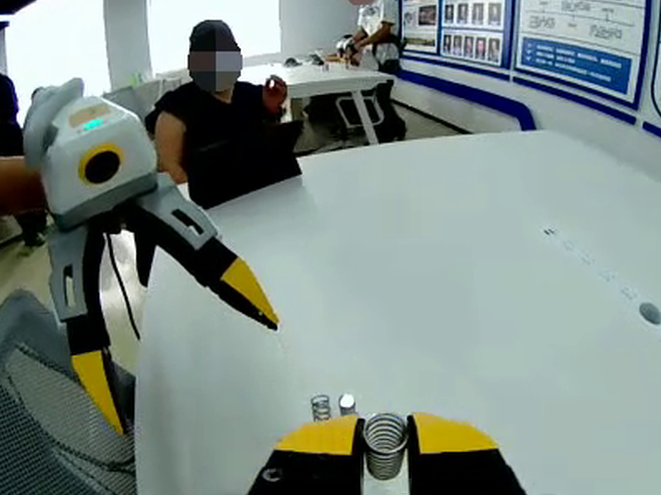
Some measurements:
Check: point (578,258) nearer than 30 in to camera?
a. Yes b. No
a
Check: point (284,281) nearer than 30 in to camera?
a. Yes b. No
a
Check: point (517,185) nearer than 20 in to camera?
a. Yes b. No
b
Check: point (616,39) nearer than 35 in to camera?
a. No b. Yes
a
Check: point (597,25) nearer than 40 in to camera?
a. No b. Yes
a
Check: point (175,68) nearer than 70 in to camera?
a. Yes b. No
b
